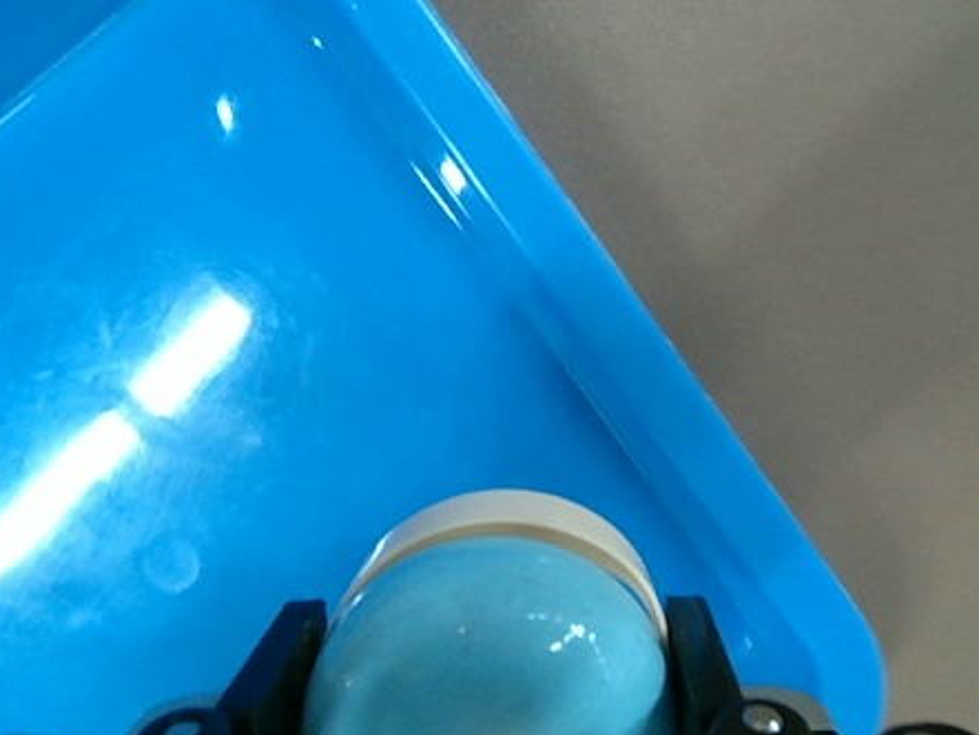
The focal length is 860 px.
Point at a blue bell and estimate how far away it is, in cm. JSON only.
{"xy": [492, 687], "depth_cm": 11.0}
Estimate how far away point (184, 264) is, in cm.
20.1
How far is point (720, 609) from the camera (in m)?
0.216
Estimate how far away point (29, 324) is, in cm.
20.3
